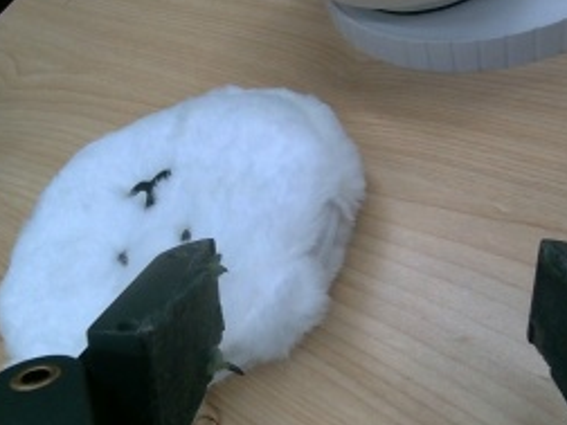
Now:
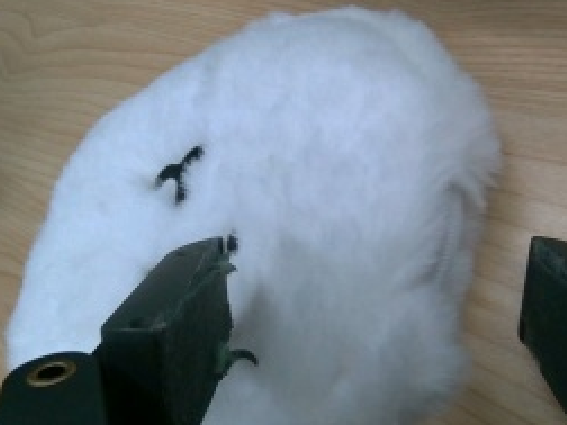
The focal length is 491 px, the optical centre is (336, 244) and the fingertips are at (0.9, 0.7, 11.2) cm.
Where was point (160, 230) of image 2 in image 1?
[133, 224]
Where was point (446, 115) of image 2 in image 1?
[331, 161]
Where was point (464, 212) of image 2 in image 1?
[338, 221]
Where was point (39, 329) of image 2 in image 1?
[27, 291]
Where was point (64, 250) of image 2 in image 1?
[51, 237]
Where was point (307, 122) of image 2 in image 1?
[245, 158]
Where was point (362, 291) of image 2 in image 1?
[269, 257]
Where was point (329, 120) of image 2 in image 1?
[259, 157]
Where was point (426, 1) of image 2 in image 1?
[335, 90]
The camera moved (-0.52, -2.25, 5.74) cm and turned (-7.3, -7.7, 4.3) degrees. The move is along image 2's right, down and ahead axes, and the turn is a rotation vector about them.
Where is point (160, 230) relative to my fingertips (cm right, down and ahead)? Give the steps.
Match in image 1: (133, 224)
Lens distortion: small
Corrected for the turn = (133, 224) rotated by (7.3, 7.7, -4.3) degrees = (202, 175)
Shift in y = 175 - 230 = -55 px
Pixels from centre = 175 - 244 = -69 px
Depth = (focal length * move down - pixels from centre * move ahead) / shift = (491 * (-2.25) - (-69) * 5.74) / (-55) = (-1104.75 - (-396.06)) / (-55) = -708.69 / (-55) = 12.9 cm
Right of the camera = (x - centre x) * depth / focal length = (160 - 336) * 12.9 / 491 = -4.6 cm
Down from the camera = (y - centre y) * depth / focal length = (230 - 244) * 12.9 / 491 = -0.4 cm
From the fingertips = (right, down, depth) - fingertips = (-4.6, -0.4, 12.9) - (0.9, 0.7, 11.2) = (-5.5, -1.1, 1.7) cm
Between the fingers? no
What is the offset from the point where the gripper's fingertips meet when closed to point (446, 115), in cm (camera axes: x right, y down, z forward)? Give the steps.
Match in image 1: (331, 161)
Lens distortion: small
Corrected for the turn = (331, 161) rotated by (7.3, 7.7, -4.3) degrees = (389, 92)
Shift in x = 389 - 446 = -57 px
Pixels from centre = 389 - 336 = 53 px
Depth = (focal length * move right - pixels from centre * move ahead) / shift = (491 * (-0.52) - 53 * 5.74) / (-57) = (-255.32 - 304.22) / (-57) = -559.54 / (-57) = 9.8 cm
Right of the camera = (x - centre x) * depth / focal length = (446 - 336) * 9.8 / 491 = 2.2 cm
Down from the camera = (y - centre y) * depth / focal length = (115 - 244) * 9.8 / 491 = -2.6 cm
From the fingertips = (right, down, depth) - fingertips = (2.2, -2.6, 9.8) - (0.9, 0.7, 11.2) = (1.3, -3.3, -1.4) cm
Between the fingers? no
